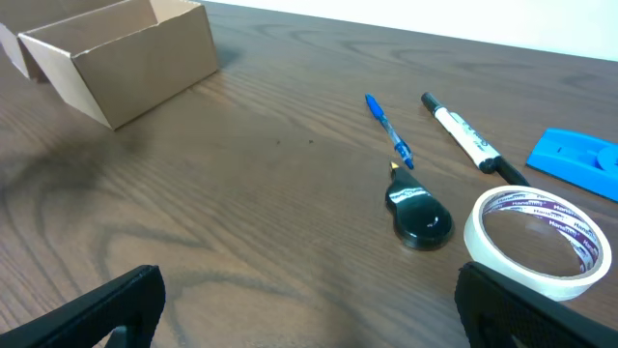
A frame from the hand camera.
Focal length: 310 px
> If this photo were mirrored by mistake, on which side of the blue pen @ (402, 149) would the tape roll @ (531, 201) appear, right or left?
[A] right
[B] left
B
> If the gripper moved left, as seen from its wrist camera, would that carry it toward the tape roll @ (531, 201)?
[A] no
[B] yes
A
